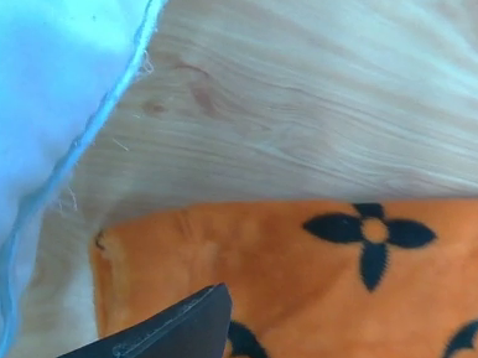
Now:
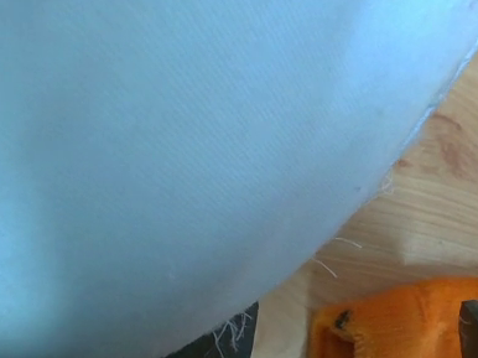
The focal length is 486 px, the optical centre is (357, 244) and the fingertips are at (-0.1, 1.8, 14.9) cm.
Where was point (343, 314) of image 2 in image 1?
[102, 240]
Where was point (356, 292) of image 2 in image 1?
[122, 223]
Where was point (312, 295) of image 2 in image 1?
[87, 230]
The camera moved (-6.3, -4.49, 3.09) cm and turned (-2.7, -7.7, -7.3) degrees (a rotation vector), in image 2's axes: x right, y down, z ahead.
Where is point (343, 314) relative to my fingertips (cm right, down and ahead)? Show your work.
In image 1: (102, 240)
Lens distortion: small
Without the rotation = (102, 240) rotated by (2.7, 7.7, 7.3) degrees = (183, 191)
Parallax in x = 183 - 343 = -160 px
Pixels from centre = 183 - 357 = -174 px
Depth = (focal length × move right - pixels from centre × move ahead) / parallax = (486 × (-6.3) - (-174) × 3.09) / (-160) = (-3061.8 - (-537.66)) / (-160) = -2524.14 / (-160) = 15.8 cm
Right of the camera = (x - centre x) × depth / focal length = (343 - 357) × 15.8 / 486 = -0.5 cm
Down from the camera = (y - centre y) × depth / focal length = (314 - 244) × 15.8 / 486 = 2.3 cm
Offset = (right, down, depth) - fingertips = (-0.5, 2.3, 15.8) - (-0.1, 1.8, 14.9) = (-0.4, 0.5, 0.9) cm
Between the fingers? yes
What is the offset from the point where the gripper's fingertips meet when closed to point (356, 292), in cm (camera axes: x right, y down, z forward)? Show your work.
In image 1: (122, 223)
Lens distortion: small
Without the rotation = (122, 223) rotated by (2.7, 7.7, 7.3) degrees = (203, 177)
Parallax in x = 203 - 356 = -153 px
Pixels from centre = 203 - 357 = -154 px
Depth = (focal length × move right - pixels from centre × move ahead) / parallax = (486 × (-6.3) - (-154) × 3.09) / (-153) = (-3061.8 - (-475.86)) / (-153) = -2585.94 / (-153) = 16.9 cm
Right of the camera = (x - centre x) × depth / focal length = (356 - 357) × 16.9 / 486 = 0.0 cm
Down from the camera = (y - centre y) × depth / focal length = (292 - 244) × 16.9 / 486 = 1.7 cm
Offset = (right, down, depth) - fingertips = (0.0, 1.7, 16.9) - (-0.1, 1.8, 14.9) = (0.1, -0.1, 2.0) cm
Between the fingers? maybe
